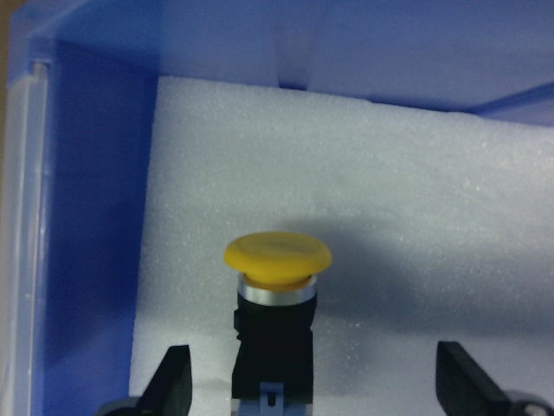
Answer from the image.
(1) Find the depth of the yellow button at column 273, row 257. [mm] Use a full sentence.
Solution: From where the picture was taken, the yellow button at column 273, row 257 is about 137 millimeters away.
(2) What is the longest dimension of the yellow button at column 273, row 257? [mm] Use a full sentence.
Solution: The object referred to as the yellow button at column 273, row 257 is roughly 38 millimeters long.
